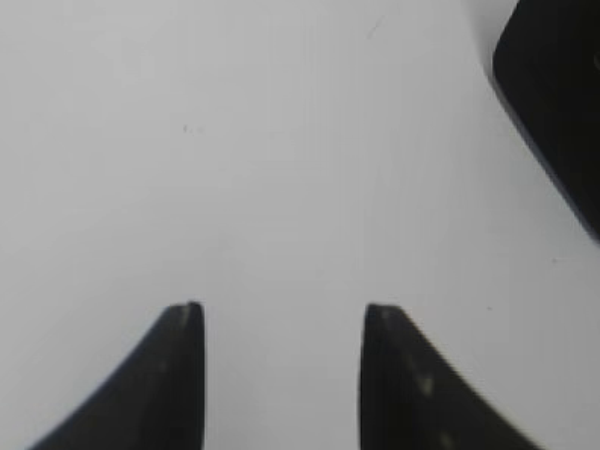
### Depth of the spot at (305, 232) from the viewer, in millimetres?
407

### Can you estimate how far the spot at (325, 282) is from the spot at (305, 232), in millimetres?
33

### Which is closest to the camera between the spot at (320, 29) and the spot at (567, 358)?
spot at (567, 358)

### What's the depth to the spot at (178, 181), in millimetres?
427

